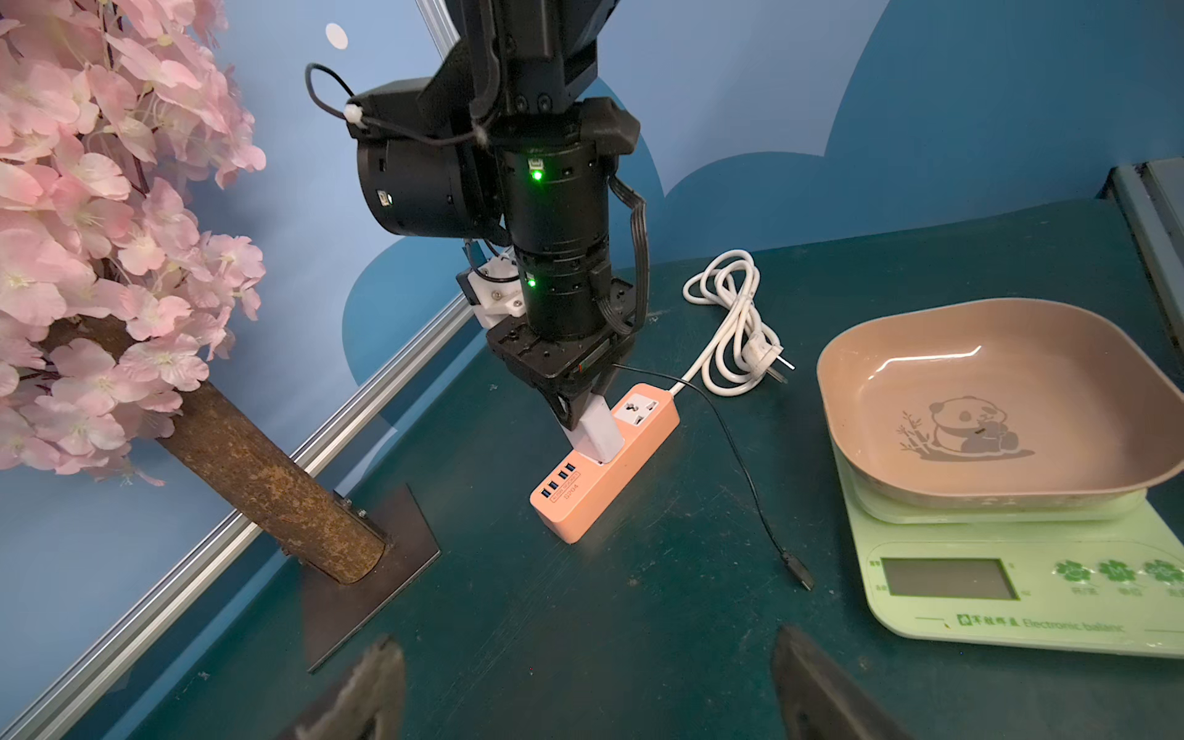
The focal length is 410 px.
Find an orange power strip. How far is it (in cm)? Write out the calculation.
Pixel: (581, 486)
Edge pixels: (547, 525), (665, 390)
Size in the image = sqrt((665 - 547)^2 + (525 - 390)^2) = 179 px
True size: about 15.3 cm
Depth = focal length * true size / size in the image = 410 * 15.3 / 179 = 35.0 cm
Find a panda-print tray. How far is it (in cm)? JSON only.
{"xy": [1001, 402], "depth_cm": 25.3}
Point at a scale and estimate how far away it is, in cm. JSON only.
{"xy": [993, 576], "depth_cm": 21.2}
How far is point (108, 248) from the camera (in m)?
0.246
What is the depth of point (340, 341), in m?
0.527
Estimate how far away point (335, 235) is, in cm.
51.2
